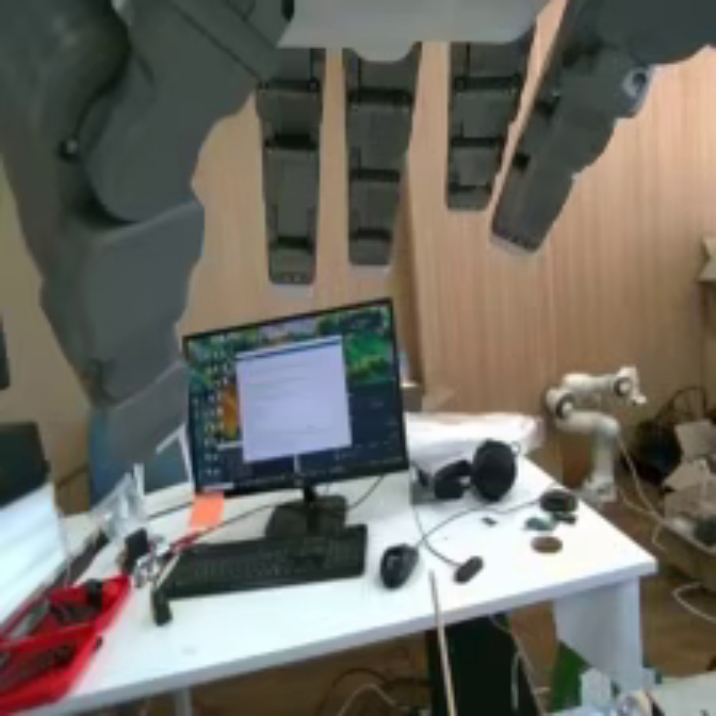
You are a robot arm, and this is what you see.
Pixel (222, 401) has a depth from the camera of 43.7 inches.
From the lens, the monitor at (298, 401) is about 43.0 inches away.
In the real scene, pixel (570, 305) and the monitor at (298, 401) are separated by 88.6 inches, point to point.
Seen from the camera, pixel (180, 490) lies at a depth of 55.8 inches.
